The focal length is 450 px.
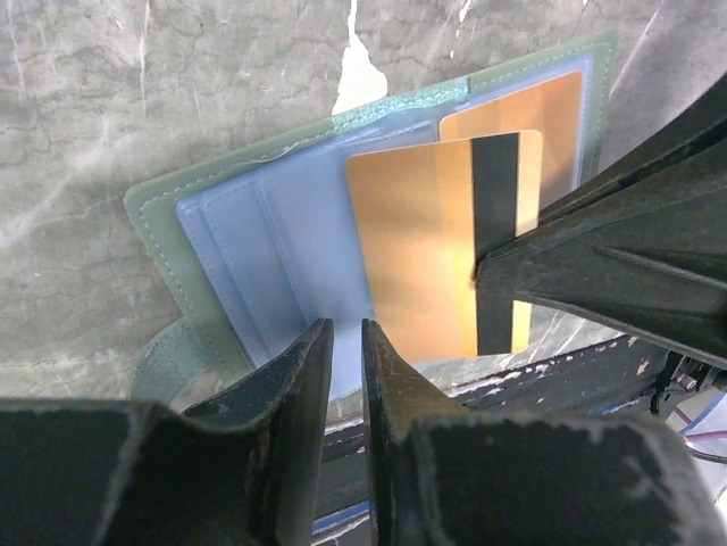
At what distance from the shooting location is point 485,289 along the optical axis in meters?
0.147

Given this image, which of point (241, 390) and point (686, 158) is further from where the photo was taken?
point (686, 158)

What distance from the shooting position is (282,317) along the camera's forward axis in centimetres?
14.5

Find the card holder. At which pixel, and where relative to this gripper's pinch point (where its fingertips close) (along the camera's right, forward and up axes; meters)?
(260, 229), offset (-0.030, -0.022, 0.032)

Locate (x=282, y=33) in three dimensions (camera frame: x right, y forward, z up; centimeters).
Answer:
(-2.0, 11.0, 6.0)

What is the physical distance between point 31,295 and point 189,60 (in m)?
0.071

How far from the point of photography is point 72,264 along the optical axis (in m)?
0.113

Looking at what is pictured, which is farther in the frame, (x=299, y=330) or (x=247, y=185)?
(x=299, y=330)

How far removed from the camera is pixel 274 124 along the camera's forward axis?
0.391 ft

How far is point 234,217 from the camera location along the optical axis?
0.405 feet

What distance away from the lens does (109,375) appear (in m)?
0.131

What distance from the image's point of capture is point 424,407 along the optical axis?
7.8 centimetres

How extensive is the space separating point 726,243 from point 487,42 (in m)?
0.088

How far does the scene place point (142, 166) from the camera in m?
0.109

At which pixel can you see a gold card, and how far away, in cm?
(419, 249), 14.3 cm

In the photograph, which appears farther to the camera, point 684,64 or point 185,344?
point 684,64

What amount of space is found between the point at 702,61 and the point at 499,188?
13.4 centimetres

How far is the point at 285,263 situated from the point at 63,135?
0.209ft

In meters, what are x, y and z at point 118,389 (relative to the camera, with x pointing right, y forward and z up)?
(-0.074, 0.135, -0.035)
